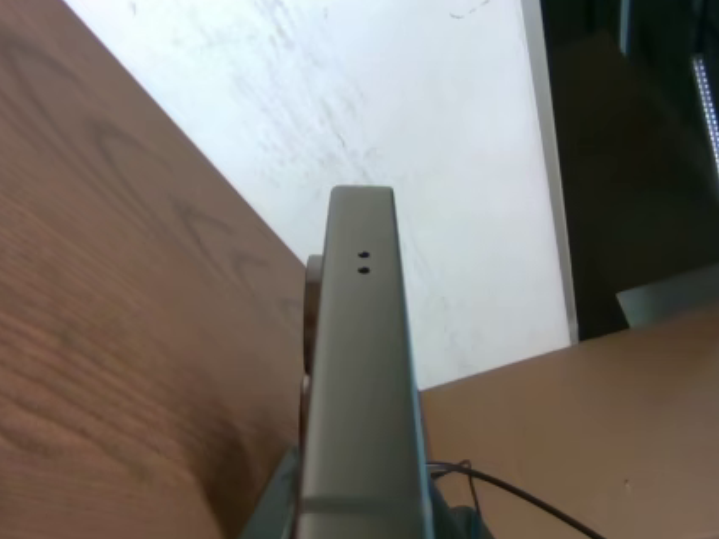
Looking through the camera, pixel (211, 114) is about 581 millimeters away.
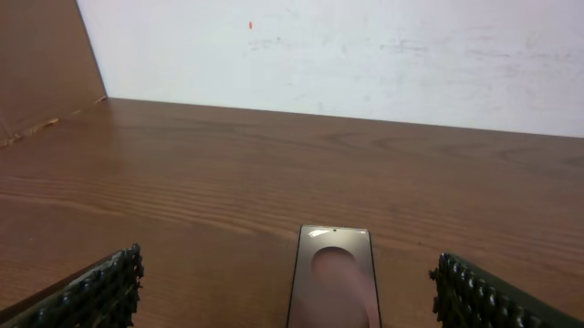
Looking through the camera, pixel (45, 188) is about 390 millimeters away.
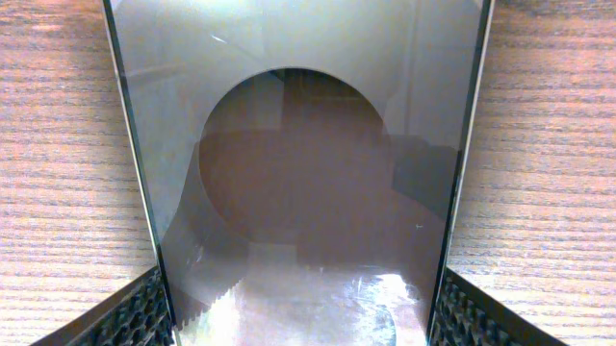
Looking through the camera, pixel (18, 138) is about 81 millimeters away.
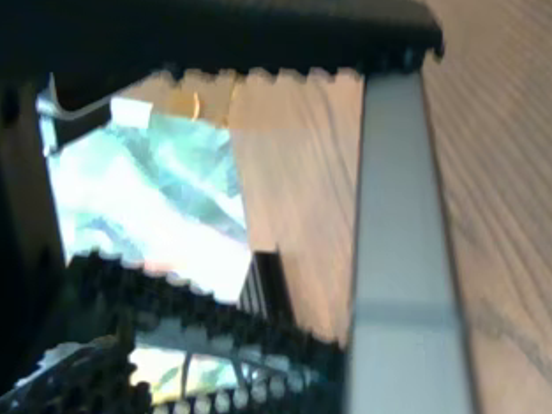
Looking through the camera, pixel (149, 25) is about 58 millimeters away.
